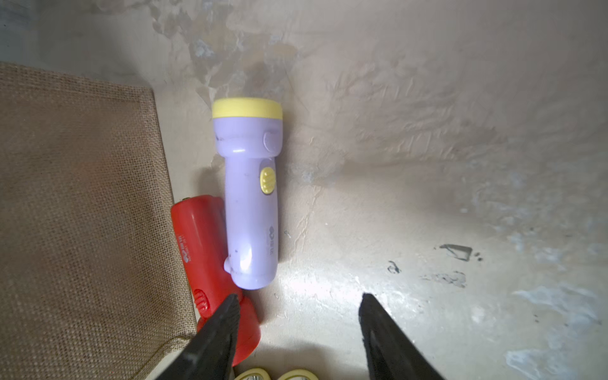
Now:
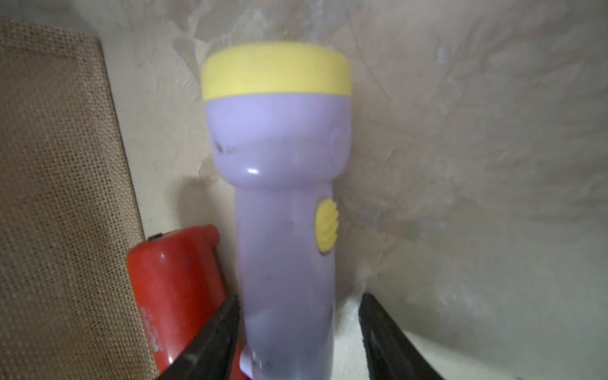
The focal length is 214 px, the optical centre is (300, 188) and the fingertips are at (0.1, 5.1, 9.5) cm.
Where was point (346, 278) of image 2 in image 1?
[298, 217]
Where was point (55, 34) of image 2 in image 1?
[129, 89]
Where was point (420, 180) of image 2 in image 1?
[327, 153]
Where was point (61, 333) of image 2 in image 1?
[127, 267]
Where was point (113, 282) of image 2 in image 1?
[155, 243]
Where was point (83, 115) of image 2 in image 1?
[141, 135]
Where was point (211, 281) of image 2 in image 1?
[218, 226]
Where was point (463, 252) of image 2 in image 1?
[352, 190]
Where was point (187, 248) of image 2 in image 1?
[204, 205]
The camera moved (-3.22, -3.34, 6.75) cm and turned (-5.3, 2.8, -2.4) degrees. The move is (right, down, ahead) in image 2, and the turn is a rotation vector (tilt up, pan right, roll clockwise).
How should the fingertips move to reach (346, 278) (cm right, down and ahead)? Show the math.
Match in image 1: (298, 217)
Lens distortion: small
Without the rotation = (298, 217) rotated by (5.3, -2.8, 2.4) degrees = (287, 197)
Parallax in y = 197 - 278 = -81 px
Pixels from centre = 197 - 188 = 9 px
Depth = (focal length · move down - pixels from centre · move ahead) / parallax = (214 · (-3.34) - 9 · 6.75) / (-81) = (-714.76 - 60.75) / (-81) = -775.51 / (-81) = 9.6 cm
Right of the camera ≈ 2.1 cm
Down from the camera ≈ 3.8 cm
From the fingertips = (right, down, depth) - fingertips = (2.1, 3.8, 9.6) - (0.1, 5.1, 9.5) = (2.0, -1.3, 0.1) cm
If I closed now, would that point be between the fingertips? maybe
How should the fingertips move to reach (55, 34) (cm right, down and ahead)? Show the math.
Match in image 1: (129, 89)
Lens distortion: small
Without the rotation = (129, 89) rotated by (5.3, -2.8, 2.4) degrees = (107, 51)
Parallax in x = 107 - 55 = 52 px
Pixels from centre = 107 - 300 = -193 px
Depth = (focal length · move right - pixels from centre · move ahead) / parallax = (214 · (-3.22) - (-193) · 6.75) / 52 = (-689.08 - (-1302.75)) / 52 = 613.67 / 52 = 11.8 cm
Right of the camera ≈ -13.6 cm
Down from the camera ≈ -8.0 cm
From the fingertips = (right, down, depth) - fingertips = (-13.6, -8.0, 11.8) - (0.1, 5.1, 9.5) = (-13.7, -13.1, 2.3) cm
If I closed now, would that point be between the fingertips? no
